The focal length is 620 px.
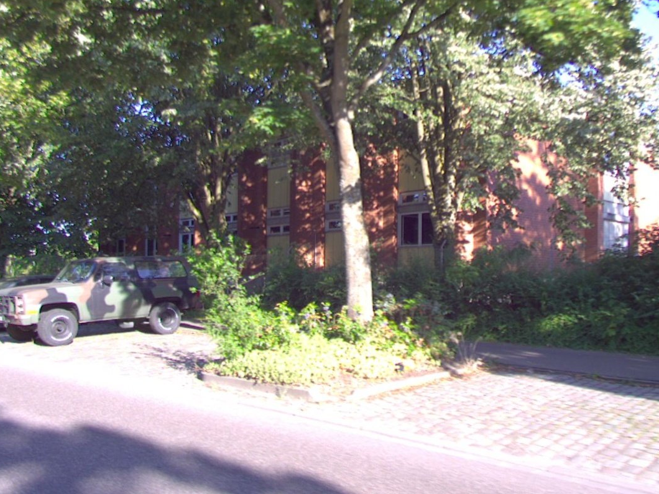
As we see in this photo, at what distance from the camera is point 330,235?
30518 millimetres

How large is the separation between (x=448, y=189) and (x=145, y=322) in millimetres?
9565

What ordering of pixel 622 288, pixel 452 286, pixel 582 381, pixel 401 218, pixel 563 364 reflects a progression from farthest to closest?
pixel 401 218
pixel 452 286
pixel 622 288
pixel 563 364
pixel 582 381

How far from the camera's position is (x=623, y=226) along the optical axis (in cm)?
3037

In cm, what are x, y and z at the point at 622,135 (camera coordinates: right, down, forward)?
(856, -315, 1790)

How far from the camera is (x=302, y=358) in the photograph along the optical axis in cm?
845

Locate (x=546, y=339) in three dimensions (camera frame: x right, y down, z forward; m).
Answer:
(4.36, 1.81, 12.25)

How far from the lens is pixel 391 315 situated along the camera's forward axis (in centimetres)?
1026

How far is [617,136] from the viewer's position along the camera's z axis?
1907cm

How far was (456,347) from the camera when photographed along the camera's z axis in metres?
10.2

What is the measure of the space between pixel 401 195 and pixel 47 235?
20987 millimetres

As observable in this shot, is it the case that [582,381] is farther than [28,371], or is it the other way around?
[28,371]

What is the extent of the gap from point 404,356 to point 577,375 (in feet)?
8.72

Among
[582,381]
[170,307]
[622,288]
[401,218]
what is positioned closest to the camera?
[582,381]

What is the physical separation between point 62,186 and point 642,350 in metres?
23.5

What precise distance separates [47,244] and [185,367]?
29426 mm

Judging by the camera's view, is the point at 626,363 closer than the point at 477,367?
No

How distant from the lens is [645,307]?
1128 centimetres

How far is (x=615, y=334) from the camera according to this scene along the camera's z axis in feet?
36.8

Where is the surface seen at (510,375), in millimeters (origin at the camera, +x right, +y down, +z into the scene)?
(2849, 1965, 9567)

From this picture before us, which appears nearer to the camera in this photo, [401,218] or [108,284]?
[108,284]

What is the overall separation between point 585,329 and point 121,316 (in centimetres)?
1037

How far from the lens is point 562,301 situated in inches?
502
